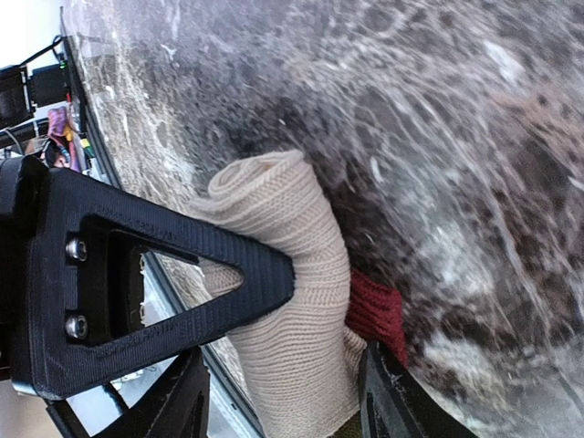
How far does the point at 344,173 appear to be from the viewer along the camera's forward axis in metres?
0.083

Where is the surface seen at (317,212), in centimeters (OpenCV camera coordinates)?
(0.9, -0.2, 8.5)

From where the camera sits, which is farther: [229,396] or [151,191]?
[229,396]

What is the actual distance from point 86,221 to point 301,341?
69mm

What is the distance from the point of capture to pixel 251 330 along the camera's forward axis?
0.283 ft

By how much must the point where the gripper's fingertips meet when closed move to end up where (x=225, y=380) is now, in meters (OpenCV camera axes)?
(-0.050, 0.089, 0.152)

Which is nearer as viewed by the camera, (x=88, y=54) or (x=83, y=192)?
(x=83, y=192)

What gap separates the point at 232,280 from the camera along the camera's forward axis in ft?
0.287

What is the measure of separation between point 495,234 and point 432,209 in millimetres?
16

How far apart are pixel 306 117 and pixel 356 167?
0.069ft

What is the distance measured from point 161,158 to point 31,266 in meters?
0.129

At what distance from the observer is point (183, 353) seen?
0.082 m

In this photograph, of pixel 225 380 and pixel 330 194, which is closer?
pixel 330 194

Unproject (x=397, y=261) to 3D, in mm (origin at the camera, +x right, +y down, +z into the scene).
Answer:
(31, 11, 79)

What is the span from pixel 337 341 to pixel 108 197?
3.07 inches

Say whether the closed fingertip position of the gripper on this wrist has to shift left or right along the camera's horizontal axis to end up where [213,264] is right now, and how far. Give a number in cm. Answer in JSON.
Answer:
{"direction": "left", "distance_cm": 2.0}

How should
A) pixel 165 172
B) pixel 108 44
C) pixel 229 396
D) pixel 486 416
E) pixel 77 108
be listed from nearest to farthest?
pixel 486 416
pixel 165 172
pixel 108 44
pixel 229 396
pixel 77 108

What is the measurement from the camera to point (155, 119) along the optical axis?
16.9cm

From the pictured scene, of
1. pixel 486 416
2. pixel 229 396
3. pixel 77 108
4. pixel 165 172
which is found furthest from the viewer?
pixel 77 108

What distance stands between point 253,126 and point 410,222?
6.2 cm

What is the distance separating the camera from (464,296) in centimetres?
6.7

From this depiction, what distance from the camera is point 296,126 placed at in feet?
0.296

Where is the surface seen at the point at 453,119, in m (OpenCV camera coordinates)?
(0.035, -0.021, 0.056)

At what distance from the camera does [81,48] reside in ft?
0.966

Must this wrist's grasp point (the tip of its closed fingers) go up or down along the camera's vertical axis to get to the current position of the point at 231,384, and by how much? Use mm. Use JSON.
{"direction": "down", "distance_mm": 91}

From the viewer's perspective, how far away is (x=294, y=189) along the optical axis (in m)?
0.082

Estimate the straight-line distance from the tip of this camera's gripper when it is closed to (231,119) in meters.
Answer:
0.094
